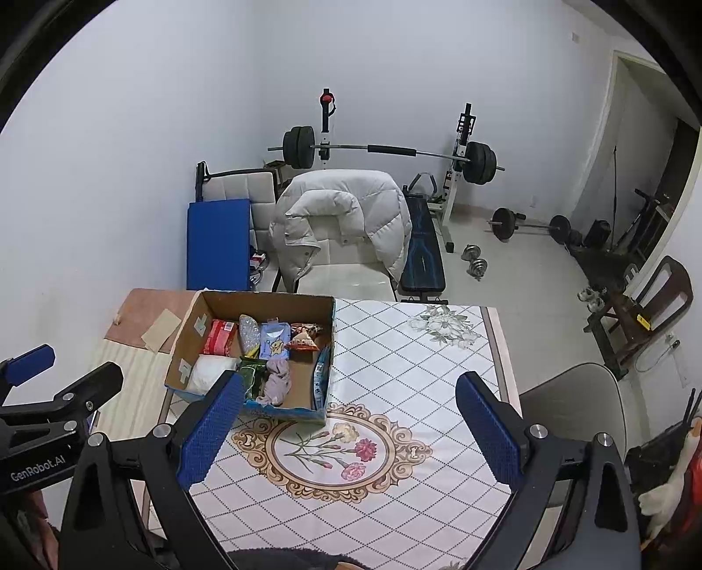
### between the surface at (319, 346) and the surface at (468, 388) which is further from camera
the surface at (319, 346)

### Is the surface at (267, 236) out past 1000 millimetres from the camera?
yes

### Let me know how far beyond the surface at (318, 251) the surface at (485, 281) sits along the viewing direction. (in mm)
approximately 629 millimetres

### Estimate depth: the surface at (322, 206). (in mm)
approximately 1000 millimetres

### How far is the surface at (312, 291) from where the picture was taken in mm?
approximately 1125 millimetres

